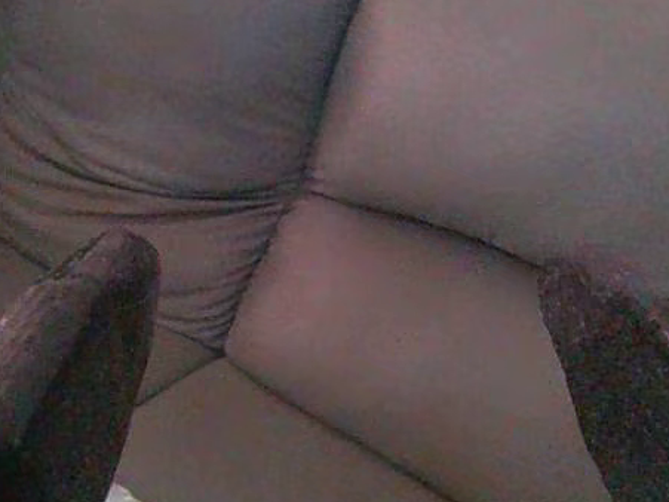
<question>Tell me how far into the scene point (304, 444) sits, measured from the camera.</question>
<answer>around 68.4 cm</answer>
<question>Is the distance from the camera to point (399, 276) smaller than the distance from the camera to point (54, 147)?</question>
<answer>yes</answer>
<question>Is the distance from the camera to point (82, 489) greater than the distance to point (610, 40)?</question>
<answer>no</answer>
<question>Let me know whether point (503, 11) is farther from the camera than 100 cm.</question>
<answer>no</answer>
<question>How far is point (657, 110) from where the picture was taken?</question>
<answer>around 56.4 cm</answer>
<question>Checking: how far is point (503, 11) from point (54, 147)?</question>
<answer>around 61.8 cm</answer>
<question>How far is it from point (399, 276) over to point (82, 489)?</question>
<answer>around 64.2 cm</answer>
